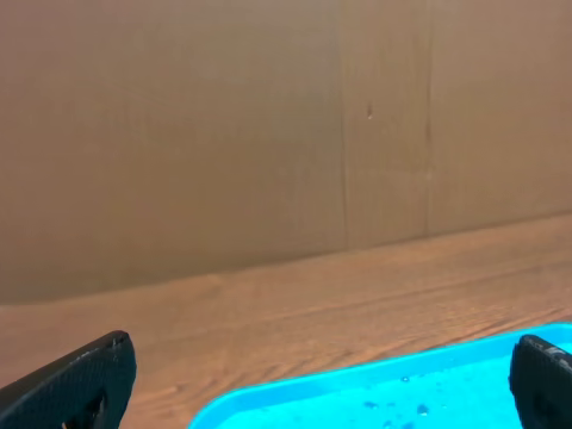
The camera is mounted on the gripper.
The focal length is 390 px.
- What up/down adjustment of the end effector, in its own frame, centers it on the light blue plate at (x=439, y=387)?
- Shift 8.8 inches down.
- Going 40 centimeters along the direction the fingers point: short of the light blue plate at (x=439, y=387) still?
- no
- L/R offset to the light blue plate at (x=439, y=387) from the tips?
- Best guess: 4.2 inches to the right.
